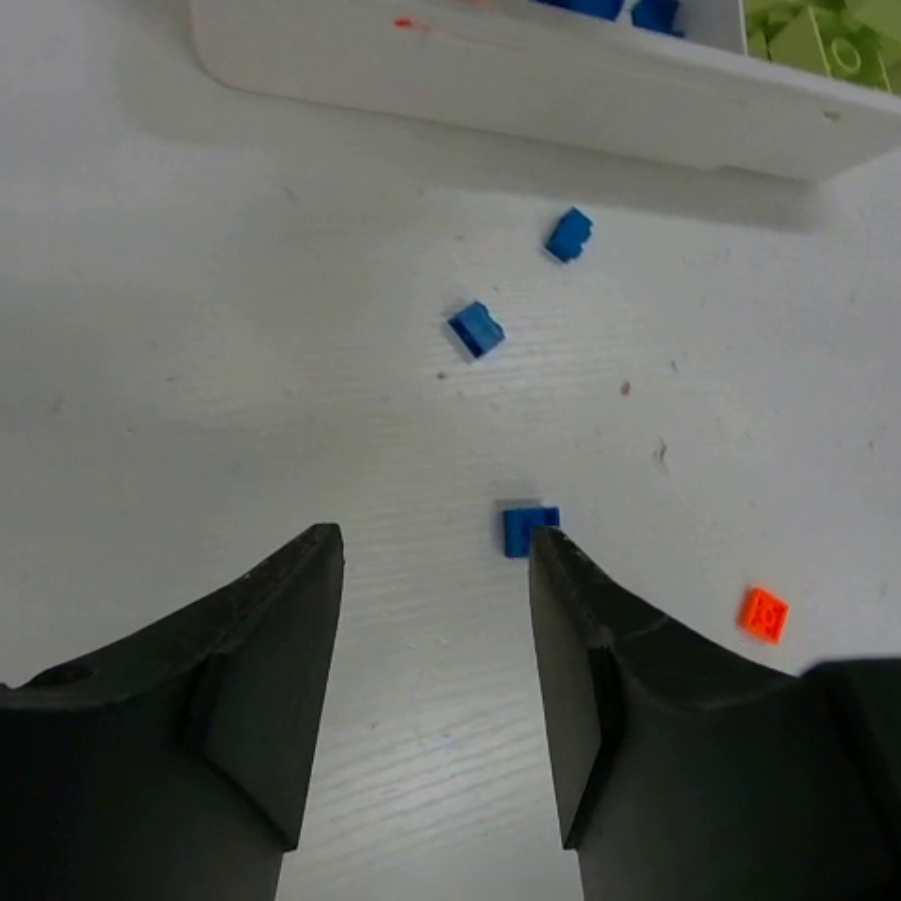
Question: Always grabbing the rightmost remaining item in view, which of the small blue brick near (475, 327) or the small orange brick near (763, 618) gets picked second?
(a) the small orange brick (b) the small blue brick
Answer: (b) the small blue brick

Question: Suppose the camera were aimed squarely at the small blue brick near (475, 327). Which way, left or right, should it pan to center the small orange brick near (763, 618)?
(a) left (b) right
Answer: (b) right

